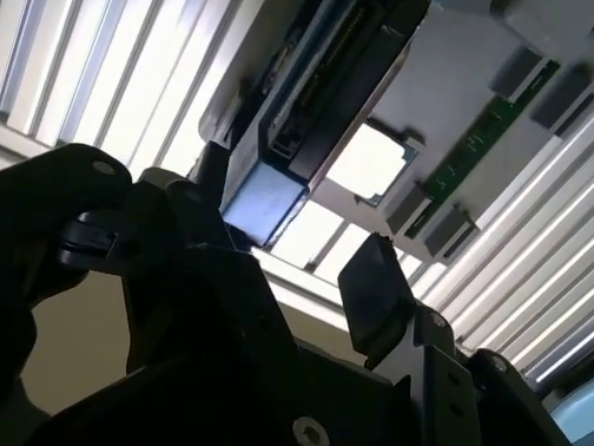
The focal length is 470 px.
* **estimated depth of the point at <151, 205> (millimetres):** 101
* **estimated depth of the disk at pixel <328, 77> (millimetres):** 147
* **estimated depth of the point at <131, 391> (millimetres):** 64
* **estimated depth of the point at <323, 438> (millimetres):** 63
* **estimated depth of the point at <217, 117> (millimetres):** 297
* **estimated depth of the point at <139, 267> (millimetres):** 95
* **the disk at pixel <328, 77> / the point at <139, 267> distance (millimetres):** 87
